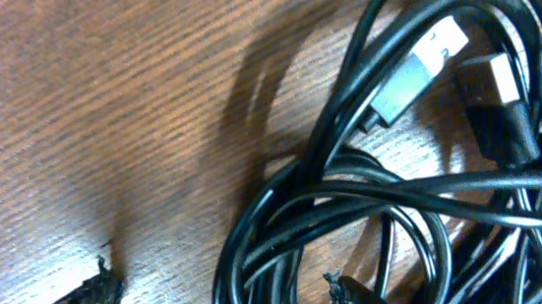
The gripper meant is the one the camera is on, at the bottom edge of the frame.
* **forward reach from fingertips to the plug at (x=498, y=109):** 0.010 m
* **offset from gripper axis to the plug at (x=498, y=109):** right: 0.069 m; up: 0.052 m
